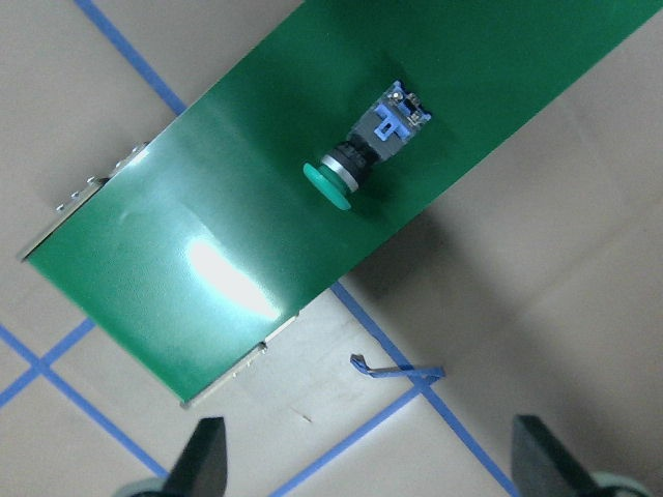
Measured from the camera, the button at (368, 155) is thirty-one centimetres away.
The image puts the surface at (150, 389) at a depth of forty-three centimetres.
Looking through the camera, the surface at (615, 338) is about forty-five centimetres away.
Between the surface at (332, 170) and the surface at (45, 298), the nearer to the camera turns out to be the surface at (332, 170).
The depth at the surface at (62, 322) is forty-one centimetres.
